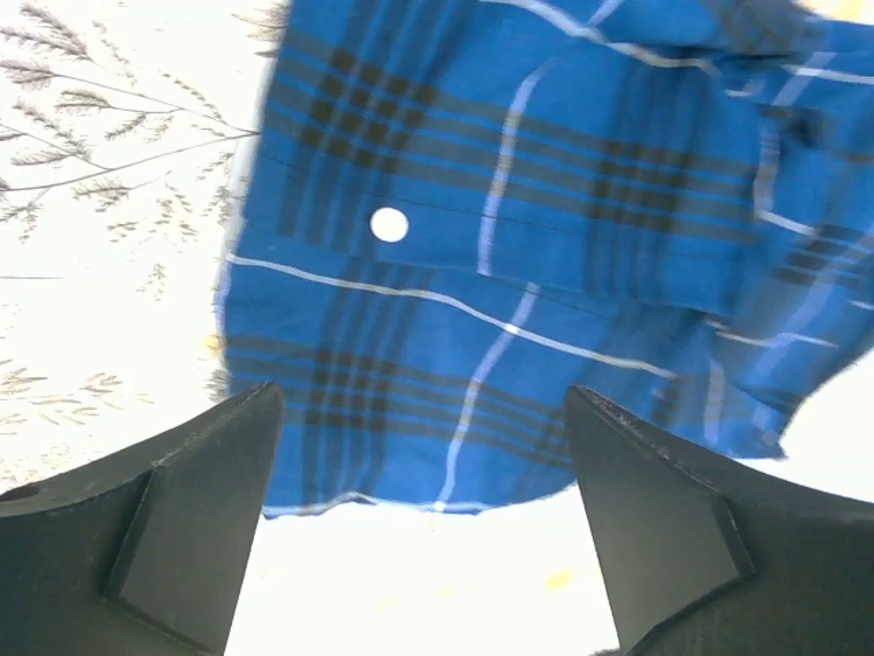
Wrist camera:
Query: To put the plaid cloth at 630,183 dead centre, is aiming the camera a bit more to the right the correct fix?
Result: yes
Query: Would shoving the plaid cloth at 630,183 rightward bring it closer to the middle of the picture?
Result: no
